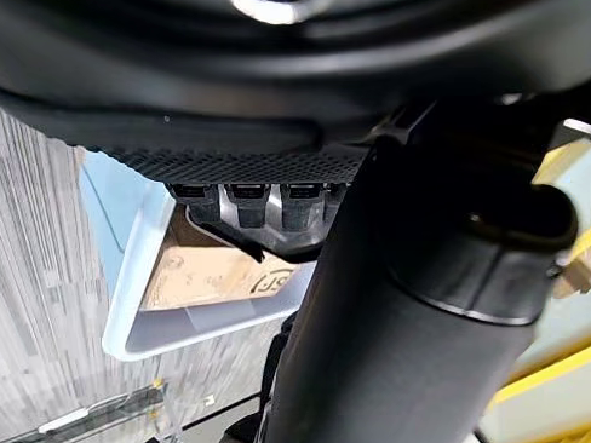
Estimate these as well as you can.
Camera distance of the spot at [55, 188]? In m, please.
0.768
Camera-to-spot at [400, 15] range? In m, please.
0.042
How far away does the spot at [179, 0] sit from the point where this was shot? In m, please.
0.040
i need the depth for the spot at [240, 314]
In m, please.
0.637
